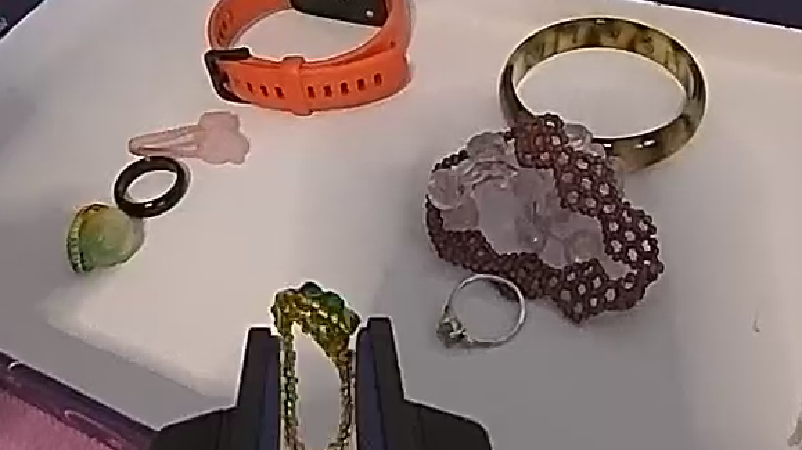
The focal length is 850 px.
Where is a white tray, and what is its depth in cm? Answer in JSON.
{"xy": [718, 420], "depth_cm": 16.3}
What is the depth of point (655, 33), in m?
0.245
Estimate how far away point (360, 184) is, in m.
0.236
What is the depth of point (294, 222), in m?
0.230
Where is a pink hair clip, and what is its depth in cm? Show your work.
Pixel: (218, 139)
Opposite edges: (139, 137), (244, 137)
Size in the image = 244 - 139 = 105 px
True size ≈ 3.3 cm
Distance from the camera = focal length × true size / size in the image = 850 × 3.3 / 105 = 26.7 cm
